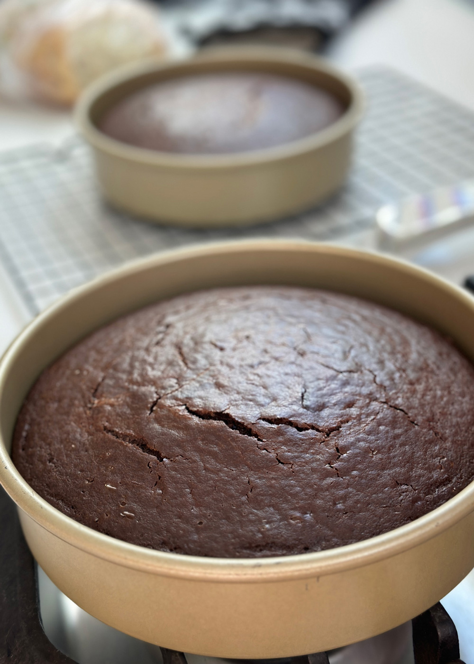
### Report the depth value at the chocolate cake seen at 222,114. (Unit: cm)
78.0 centimeters

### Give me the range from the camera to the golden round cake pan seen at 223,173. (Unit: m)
0.717 meters

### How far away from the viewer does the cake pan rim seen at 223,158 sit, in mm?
722 millimeters

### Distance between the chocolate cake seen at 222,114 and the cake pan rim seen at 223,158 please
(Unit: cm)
7.3 centimeters

